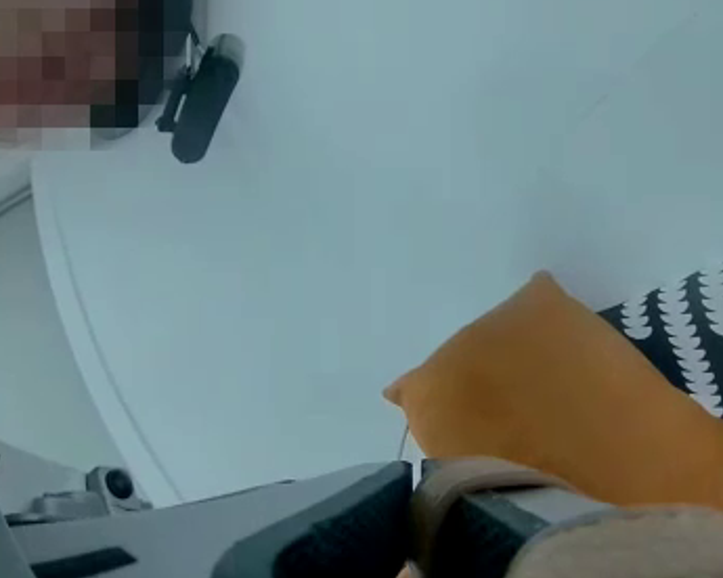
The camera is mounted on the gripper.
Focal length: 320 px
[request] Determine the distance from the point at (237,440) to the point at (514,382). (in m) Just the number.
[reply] 1.128
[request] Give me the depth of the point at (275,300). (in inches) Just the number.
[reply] 51.6
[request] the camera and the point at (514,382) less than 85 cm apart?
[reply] yes
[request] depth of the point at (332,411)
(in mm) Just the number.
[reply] 1253
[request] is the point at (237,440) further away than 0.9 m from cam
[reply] yes
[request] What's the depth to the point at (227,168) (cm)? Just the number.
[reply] 142.3
